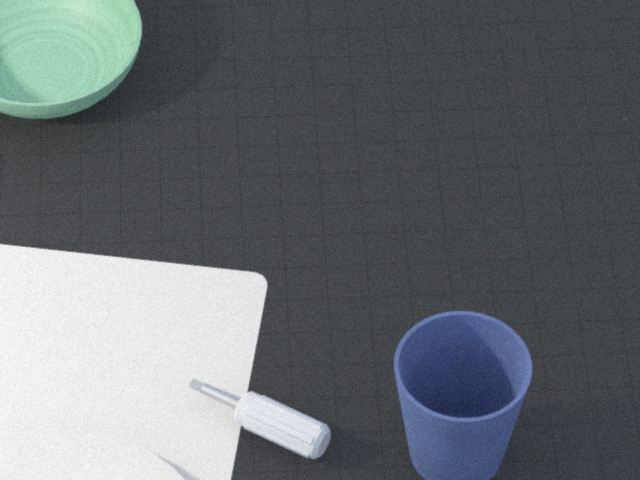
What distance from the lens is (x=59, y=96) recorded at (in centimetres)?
205.2

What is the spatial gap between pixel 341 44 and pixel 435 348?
361mm

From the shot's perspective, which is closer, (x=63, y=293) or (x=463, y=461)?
(x=463, y=461)

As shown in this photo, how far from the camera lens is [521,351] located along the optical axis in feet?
5.864

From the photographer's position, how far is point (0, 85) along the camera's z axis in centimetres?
205.8

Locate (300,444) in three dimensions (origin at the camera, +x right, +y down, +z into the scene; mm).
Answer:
(-13, 139, 1831)

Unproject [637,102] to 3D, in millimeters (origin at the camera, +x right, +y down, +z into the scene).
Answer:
(242, -105, 2058)

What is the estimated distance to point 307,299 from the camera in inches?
76.16

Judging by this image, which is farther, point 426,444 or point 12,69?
point 12,69

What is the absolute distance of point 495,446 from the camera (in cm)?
179.2

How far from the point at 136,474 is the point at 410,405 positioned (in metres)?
0.199

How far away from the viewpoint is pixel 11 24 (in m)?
2.091

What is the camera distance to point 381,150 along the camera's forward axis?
2025 millimetres

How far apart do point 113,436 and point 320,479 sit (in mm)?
144

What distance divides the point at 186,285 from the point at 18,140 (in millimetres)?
191

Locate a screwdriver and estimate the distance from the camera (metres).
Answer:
(273, 420), 1.836 metres

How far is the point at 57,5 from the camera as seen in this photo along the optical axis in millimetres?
2096

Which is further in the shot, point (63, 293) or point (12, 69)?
point (12, 69)
